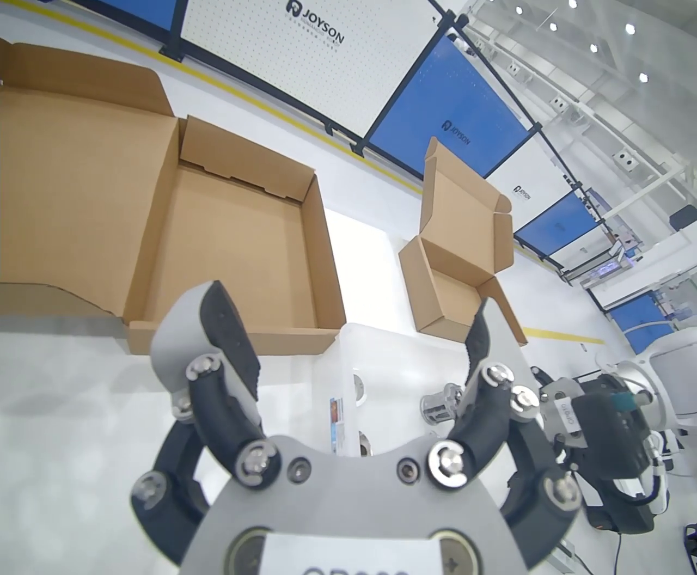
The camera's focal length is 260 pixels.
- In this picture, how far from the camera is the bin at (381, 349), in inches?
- approx. 14.9in
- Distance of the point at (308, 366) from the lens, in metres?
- approx. 0.343m
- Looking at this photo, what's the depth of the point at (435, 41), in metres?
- approx. 1.708m
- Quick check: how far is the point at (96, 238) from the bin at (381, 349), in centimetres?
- approx. 34.5cm
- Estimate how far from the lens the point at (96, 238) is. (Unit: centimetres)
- approx. 22.4cm
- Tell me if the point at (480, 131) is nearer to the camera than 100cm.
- no
